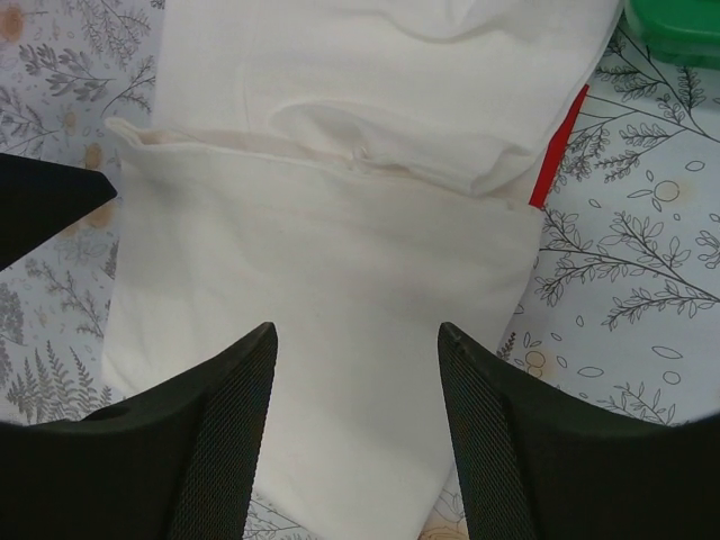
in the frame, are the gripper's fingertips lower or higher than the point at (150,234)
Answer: lower
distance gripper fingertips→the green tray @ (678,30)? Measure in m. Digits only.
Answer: 0.137
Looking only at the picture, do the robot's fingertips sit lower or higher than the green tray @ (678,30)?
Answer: lower
